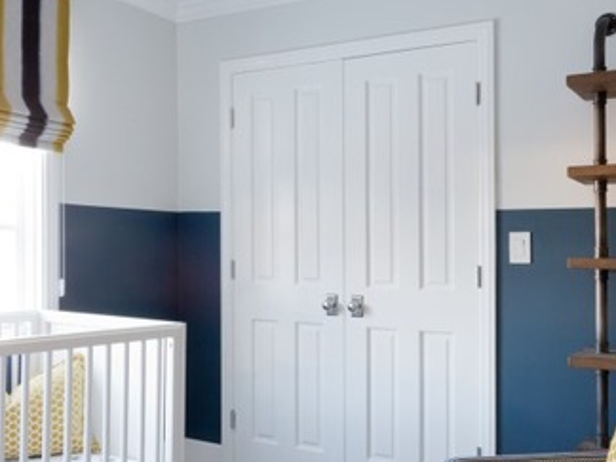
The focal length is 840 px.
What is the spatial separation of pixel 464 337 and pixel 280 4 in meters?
1.69

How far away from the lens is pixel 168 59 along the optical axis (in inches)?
161

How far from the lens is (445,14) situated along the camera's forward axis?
3.49 meters

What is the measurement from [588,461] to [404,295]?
58.0 inches

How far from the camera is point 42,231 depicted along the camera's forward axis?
3.30m

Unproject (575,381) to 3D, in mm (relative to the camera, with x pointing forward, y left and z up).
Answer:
(3128, -994, -564)

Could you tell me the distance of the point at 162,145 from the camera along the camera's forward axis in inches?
158

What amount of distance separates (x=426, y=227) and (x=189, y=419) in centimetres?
154

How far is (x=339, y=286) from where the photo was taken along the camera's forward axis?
144 inches

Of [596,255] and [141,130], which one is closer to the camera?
[596,255]

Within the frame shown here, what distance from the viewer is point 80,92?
11.6 feet

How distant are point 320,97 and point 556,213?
3.77 ft

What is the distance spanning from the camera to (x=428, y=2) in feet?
11.6

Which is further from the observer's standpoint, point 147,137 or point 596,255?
point 147,137

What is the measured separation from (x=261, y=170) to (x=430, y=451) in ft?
4.80

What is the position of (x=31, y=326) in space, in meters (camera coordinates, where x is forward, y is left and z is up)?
(3.14, 1.06, -0.36)

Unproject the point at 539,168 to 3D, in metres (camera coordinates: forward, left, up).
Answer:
(3.25, -0.87, 0.23)

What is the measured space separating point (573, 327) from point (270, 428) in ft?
4.74

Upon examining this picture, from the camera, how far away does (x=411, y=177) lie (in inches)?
138

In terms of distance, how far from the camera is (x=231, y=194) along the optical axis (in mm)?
3948

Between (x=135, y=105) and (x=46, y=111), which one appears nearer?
(x=46, y=111)
